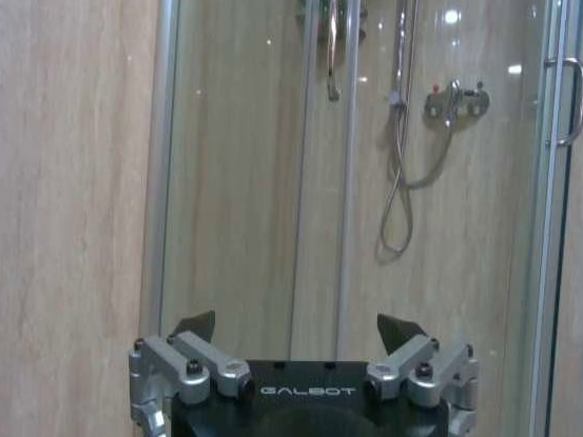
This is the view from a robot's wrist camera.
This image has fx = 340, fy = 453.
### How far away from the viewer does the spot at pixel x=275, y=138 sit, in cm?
68.3 cm

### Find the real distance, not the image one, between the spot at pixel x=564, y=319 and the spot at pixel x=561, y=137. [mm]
558 mm

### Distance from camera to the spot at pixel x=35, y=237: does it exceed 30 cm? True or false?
true

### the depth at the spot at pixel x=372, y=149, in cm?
135.1 cm

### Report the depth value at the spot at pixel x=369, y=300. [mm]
1394 mm

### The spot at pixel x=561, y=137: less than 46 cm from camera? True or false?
false

